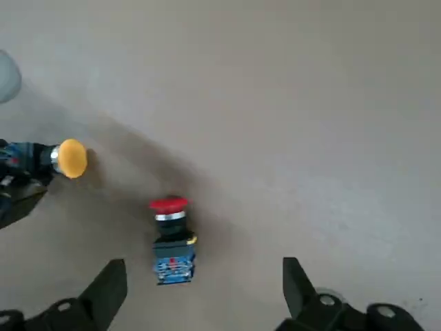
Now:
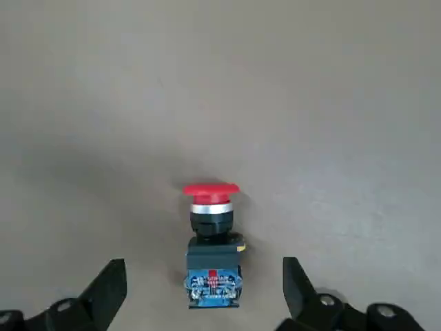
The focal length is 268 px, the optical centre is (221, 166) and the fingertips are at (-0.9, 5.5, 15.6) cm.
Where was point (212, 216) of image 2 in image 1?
[171, 221]
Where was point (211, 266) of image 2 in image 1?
[171, 255]
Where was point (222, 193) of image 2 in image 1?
[178, 205]
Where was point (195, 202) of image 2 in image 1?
[157, 213]
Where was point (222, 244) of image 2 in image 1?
[179, 240]
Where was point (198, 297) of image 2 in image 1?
[163, 277]
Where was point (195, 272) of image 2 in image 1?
[160, 260]
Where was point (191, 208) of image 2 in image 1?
[155, 217]
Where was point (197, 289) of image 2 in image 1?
[162, 272]
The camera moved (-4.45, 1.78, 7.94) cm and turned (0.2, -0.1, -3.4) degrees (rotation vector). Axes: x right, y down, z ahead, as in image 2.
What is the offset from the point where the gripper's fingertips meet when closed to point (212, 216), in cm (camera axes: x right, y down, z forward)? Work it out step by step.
In image 1: (171, 221)
Lens distortion: small
Corrected for the turn = (171, 221) rotated by (-0.2, 0.1, 3.4) degrees = (168, 219)
Disparity in x = 168 − 212 = -44 px
Pixels from centre = 168 − 221 = -53 px
Depth = (focal length × move right − pixels from centre × move ahead) / disparity = (268 × (-4.45) − (-53) × 7.94) / (-44) = (-1192.6 − (-420.82)) / (-44) = -771.78 / (-44) = 17.5 cm
Right of the camera = (x − centre x) × depth / focal length = (212 − 221) × 17.5 / 268 = -0.6 cm
Down from the camera = (y − centre y) × depth / focal length = (216 − 166) × 17.5 / 268 = 3.3 cm
From the fingertips = (right, down, depth) − fingertips = (-0.6, 3.3, 17.5) − (-0.9, 5.5, 15.6) = (0.3, -2.2, 1.9) cm
Between the fingers? no
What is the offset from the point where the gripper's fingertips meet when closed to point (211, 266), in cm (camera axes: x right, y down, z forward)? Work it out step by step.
In image 1: (171, 255)
Lens distortion: small
Corrected for the turn = (171, 255) rotated by (-0.2, 0.1, 3.4) degrees = (166, 253)
Disparity in x = 166 − 211 = -45 px
Pixels from centre = 166 − 221 = -55 px
Depth = (focal length × move right − pixels from centre × move ahead) / disparity = (268 × (-4.45) − (-55) × 7.94) / (-45) = (-1192.6 − (-436.7)) / (-45) = -755.9 / (-45) = 16.8 cm
Right of the camera = (x − centre x) × depth / focal length = (211 − 221) × 16.8 / 268 = -0.6 cm
Down from the camera = (y − centre y) × depth / focal length = (266 − 166) × 16.8 / 268 = 6.3 cm
From the fingertips = (right, down, depth) − fingertips = (-0.6, 6.3, 16.8) − (-0.9, 5.5, 15.6) = (0.3, 0.8, 1.2) cm
Between the fingers? maybe
